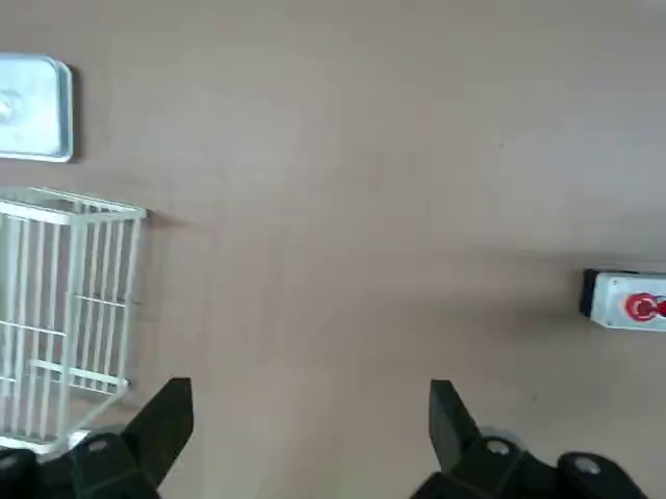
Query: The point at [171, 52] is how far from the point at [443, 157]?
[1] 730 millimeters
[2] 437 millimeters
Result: [2]
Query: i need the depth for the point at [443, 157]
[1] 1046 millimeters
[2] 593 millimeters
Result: [2]
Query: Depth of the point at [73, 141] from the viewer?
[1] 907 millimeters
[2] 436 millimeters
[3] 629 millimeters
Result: [3]
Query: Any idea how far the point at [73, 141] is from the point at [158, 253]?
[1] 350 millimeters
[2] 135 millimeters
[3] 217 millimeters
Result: [3]
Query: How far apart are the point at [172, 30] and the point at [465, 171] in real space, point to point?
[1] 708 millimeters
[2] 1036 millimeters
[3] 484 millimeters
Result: [3]
